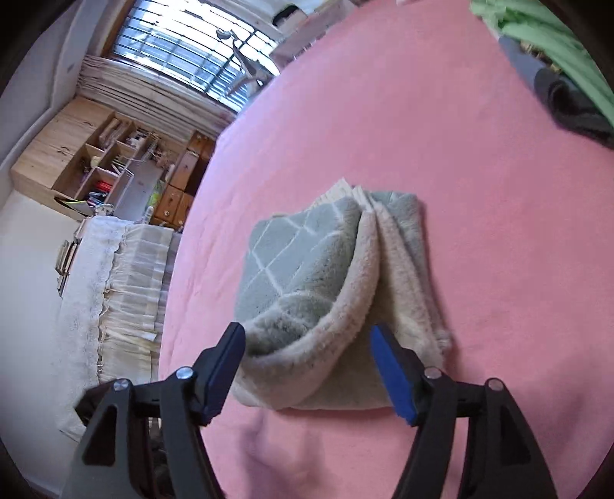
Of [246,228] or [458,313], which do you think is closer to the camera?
[458,313]

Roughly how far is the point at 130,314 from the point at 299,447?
1.279m

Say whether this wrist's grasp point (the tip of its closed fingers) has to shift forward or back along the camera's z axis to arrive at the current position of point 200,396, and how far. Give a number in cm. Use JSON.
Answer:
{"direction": "back", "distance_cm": 6.7}

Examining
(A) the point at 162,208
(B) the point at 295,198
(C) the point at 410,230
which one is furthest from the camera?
(A) the point at 162,208

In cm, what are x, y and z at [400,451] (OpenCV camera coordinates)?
(7.4, 14.9, 13.4)

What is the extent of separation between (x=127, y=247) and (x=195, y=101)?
1.593 m

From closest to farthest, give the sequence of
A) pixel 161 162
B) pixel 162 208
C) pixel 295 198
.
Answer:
1. pixel 295 198
2. pixel 162 208
3. pixel 161 162

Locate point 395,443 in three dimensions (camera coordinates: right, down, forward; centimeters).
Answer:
(7.1, 14.5, 14.0)

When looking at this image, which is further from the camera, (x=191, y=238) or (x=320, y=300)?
(x=191, y=238)

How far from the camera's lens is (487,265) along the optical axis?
147mm

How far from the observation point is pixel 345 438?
17.2 centimetres

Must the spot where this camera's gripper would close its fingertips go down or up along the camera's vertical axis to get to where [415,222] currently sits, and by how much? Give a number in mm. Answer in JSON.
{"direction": "up", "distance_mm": 75}

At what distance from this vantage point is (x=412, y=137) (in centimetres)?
23.8

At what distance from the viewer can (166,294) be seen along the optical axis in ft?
3.958

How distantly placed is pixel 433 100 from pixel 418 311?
281 mm

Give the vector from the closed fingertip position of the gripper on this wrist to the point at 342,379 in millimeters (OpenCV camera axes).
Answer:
(24, 47, 26)

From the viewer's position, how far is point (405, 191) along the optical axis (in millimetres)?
223

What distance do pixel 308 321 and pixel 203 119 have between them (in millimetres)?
2539

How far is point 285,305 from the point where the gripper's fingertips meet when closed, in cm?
2.1

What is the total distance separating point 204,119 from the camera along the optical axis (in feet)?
6.199

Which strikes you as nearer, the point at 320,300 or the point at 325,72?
the point at 320,300

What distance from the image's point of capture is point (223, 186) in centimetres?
74.1

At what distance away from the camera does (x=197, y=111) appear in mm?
1797

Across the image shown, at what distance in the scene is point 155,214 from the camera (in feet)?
4.676

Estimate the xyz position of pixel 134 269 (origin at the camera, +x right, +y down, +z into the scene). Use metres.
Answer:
(-1.036, 0.027, 1.130)

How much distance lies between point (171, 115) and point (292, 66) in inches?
66.40

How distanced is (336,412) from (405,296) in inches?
5.26
